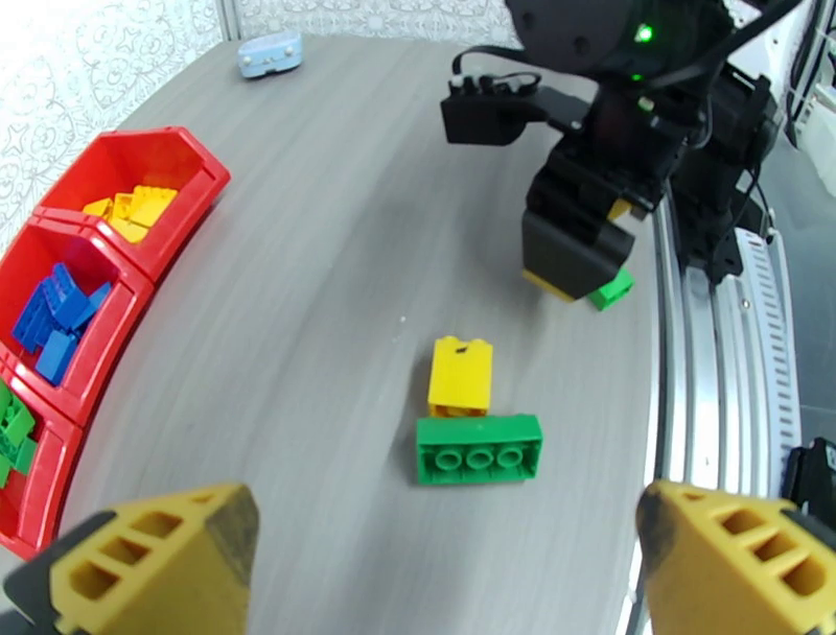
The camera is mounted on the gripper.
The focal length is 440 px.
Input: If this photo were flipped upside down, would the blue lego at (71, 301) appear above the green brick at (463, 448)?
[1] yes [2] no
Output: 2
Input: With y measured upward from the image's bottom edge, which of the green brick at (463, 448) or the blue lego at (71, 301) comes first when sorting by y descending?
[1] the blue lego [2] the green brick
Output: 1
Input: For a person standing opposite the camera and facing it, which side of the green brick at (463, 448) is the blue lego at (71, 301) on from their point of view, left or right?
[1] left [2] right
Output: 2
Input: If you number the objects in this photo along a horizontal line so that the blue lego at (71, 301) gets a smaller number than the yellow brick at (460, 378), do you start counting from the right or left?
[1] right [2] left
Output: 2
